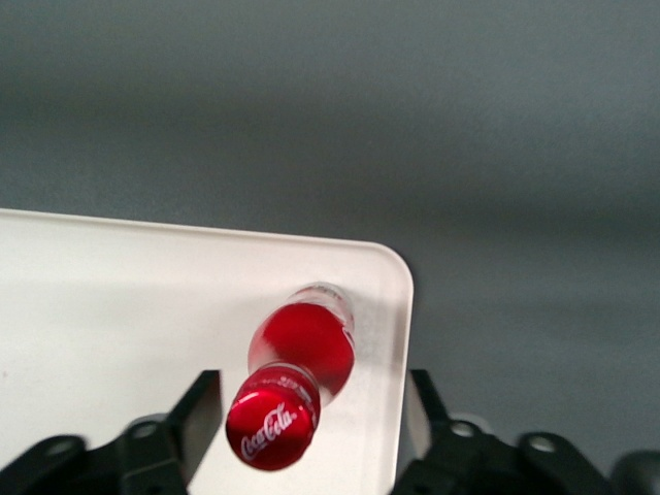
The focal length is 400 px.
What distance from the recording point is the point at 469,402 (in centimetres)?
30.4

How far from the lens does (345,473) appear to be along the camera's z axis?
0.993 ft

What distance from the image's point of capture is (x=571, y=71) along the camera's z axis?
30.4 cm

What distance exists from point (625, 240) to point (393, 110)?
206 mm

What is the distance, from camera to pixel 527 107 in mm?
304

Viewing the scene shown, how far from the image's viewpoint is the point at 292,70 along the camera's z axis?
303 mm

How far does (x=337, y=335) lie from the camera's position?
18.5 centimetres

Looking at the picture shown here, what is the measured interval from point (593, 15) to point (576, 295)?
0.22 meters

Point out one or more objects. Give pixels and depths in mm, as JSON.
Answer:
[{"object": "tray", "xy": [124, 299], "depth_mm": 301}]

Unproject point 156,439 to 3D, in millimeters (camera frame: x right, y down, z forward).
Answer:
(-45, 48, 98)

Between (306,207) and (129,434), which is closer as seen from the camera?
(129,434)

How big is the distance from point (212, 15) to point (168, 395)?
29.3cm

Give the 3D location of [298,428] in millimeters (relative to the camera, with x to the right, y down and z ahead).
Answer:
(-11, 55, 120)

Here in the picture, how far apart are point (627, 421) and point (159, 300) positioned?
0.37 meters

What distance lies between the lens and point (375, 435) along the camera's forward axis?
0.993 ft

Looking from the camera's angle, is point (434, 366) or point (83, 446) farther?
point (434, 366)

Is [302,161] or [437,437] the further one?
[302,161]

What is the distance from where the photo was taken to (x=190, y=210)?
0.993ft
